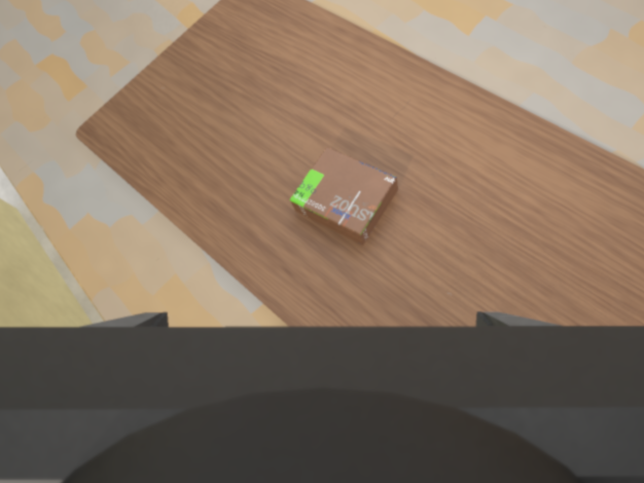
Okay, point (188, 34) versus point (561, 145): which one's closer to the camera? In the depth comparison of point (188, 34) and point (561, 145), the closer one is point (561, 145).
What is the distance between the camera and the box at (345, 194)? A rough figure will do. From the viewpoint of this photo, the box at (345, 194) is 0.39 m away.
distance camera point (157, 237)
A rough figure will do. The estimated depth of point (157, 237) from the camera is 0.44 m.
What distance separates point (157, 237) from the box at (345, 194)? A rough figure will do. Measured point to point, point (157, 237) and the box at (345, 194) are 0.18 m apart.
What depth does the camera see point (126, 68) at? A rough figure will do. The z-distance from the camera to point (126, 68) is 0.54 m.
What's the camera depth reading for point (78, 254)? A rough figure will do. The z-distance from the camera to point (78, 254) is 0.45 m.
